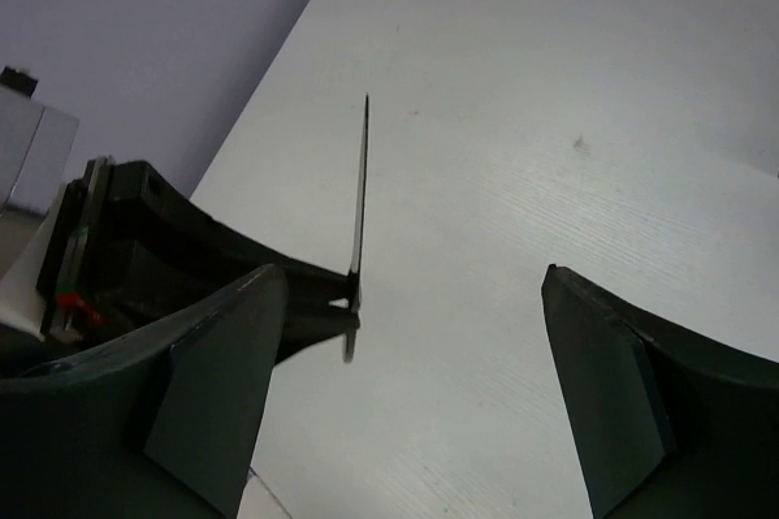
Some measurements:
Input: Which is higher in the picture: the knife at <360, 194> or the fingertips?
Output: the knife at <360, 194>
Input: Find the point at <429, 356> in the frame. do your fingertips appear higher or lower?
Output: higher
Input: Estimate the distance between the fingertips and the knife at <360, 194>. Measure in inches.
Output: 16.8 inches
